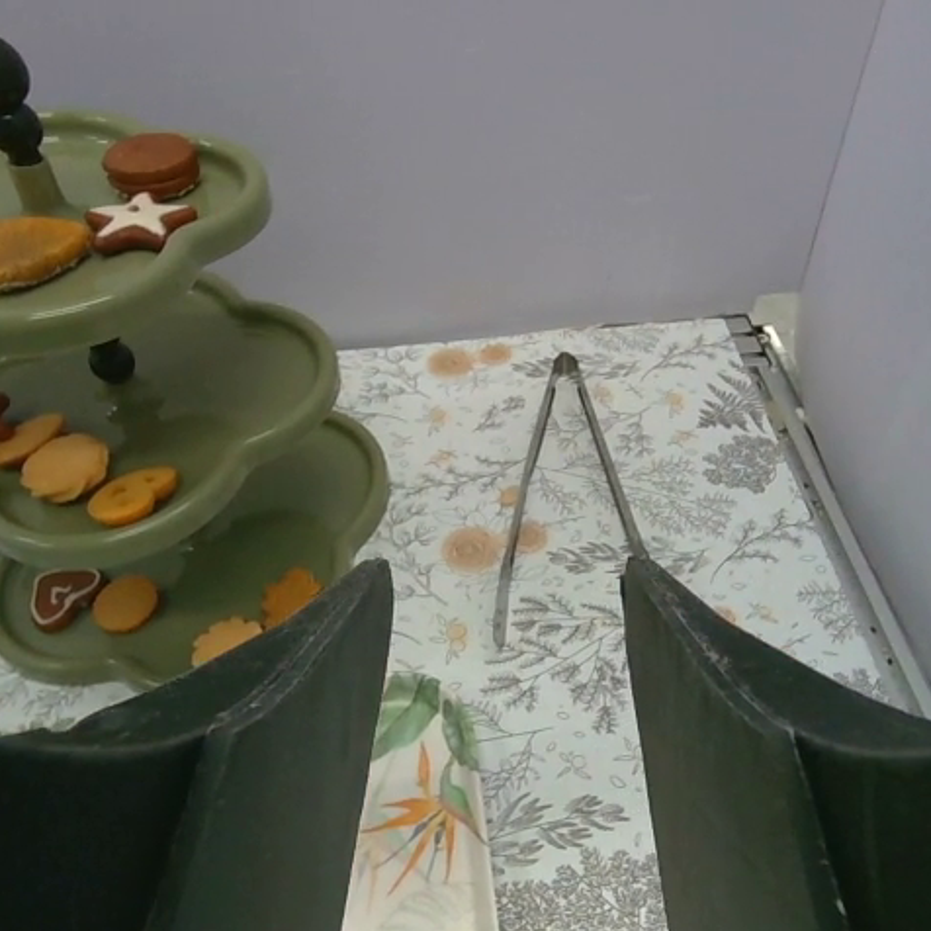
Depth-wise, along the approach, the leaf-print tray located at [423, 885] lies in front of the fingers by 11 millimetres.
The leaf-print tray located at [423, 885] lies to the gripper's left.
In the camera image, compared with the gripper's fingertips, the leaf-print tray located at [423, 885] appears lower.
